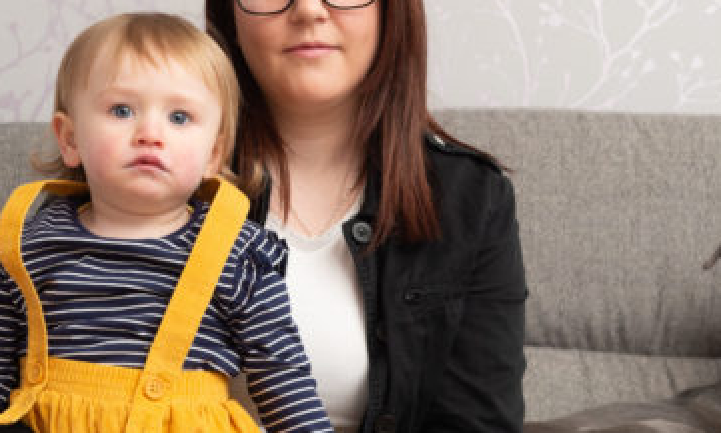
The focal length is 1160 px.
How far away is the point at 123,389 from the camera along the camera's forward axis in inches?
53.1

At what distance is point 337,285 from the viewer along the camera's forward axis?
5.02ft

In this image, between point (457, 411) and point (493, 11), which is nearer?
point (457, 411)

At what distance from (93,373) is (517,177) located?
0.90m

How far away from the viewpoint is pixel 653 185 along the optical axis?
196cm

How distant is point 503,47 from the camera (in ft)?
7.80

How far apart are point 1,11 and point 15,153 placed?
558 millimetres

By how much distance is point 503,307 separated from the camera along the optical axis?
153cm

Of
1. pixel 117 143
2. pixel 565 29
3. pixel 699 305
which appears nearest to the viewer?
pixel 117 143

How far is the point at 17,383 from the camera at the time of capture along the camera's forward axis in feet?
4.76

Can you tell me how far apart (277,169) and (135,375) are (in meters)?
0.38

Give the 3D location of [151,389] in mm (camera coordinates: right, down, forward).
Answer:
(-237, 197, 1335)

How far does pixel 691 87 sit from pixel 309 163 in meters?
1.04

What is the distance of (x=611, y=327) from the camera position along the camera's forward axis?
196 cm

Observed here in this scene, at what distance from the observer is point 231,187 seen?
144 centimetres

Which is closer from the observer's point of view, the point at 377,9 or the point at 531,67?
the point at 377,9

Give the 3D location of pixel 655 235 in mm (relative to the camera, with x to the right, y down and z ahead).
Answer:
(497, 32, 1939)

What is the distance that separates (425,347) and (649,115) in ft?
2.53

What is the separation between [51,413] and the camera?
1363 mm

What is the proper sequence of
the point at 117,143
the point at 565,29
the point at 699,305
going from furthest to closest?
the point at 565,29
the point at 699,305
the point at 117,143

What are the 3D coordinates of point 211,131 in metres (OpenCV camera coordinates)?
(-0.18, -0.10, 1.43)

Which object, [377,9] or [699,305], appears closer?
[377,9]

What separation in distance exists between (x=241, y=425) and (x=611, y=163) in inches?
35.4
